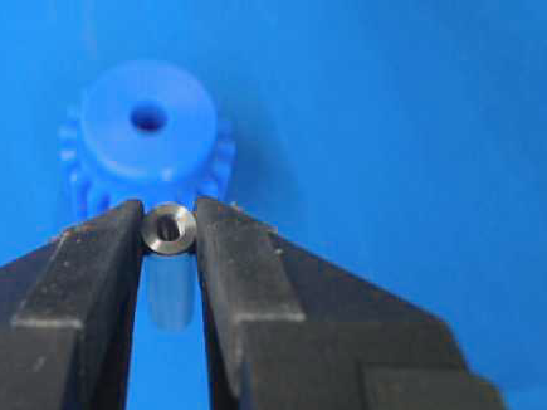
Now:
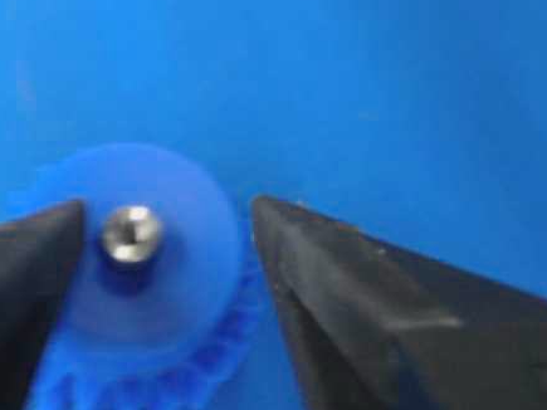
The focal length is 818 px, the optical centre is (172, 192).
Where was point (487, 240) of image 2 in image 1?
[361, 170]
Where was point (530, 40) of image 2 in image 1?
[397, 53]
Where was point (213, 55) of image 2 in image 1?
[191, 58]
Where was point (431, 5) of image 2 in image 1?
[334, 31]
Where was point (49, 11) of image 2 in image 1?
[88, 30]
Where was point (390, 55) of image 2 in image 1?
[305, 60]
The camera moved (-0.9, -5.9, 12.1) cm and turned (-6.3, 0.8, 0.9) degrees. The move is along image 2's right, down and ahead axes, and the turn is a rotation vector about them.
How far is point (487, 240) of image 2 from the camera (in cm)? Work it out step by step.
Same point in image 1: (361, 170)
Lens distortion: small
Without the rotation = (361, 170) rotated by (6.3, -0.8, -0.9) degrees = (350, 77)
Disparity in y = 77 - 240 = -163 px
Pixels from centre = 77 - 192 = -115 px
Depth = (focal length × move down - pixels from centre × move ahead) / disparity = (818 × (-5.9) - (-115) × 12.1) / (-163) = (-4826.2 - (-1391.5)) / (-163) = -3434.7 / (-163) = 21.1 cm
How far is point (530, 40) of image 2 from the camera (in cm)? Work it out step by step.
Same point in image 1: (397, 53)
Lens distortion: small
Without the rotation = (397, 53) rotated by (6.3, -0.8, -0.9) degrees = (387, -45)
Disparity in x = 387 - 530 = -143 px
Pixels from centre = 387 - 172 = 215 px
Depth = (focal length × move right - pixels from centre × move ahead) / disparity = (818 × (-0.9) - 215 × 12.1) / (-143) = (-736.2 - 2601.5) / (-143) = -3337.7 / (-143) = 23.3 cm
